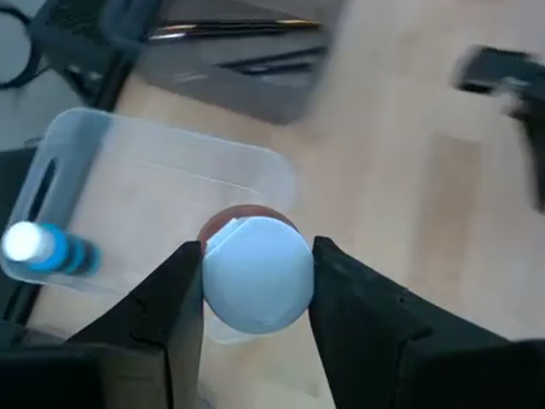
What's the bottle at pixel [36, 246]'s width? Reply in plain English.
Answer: For the bottle at pixel [36, 246], the width is 3.2 cm.
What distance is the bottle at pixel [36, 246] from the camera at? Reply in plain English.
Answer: The bottle at pixel [36, 246] has a depth from the camera of 27.7 cm.
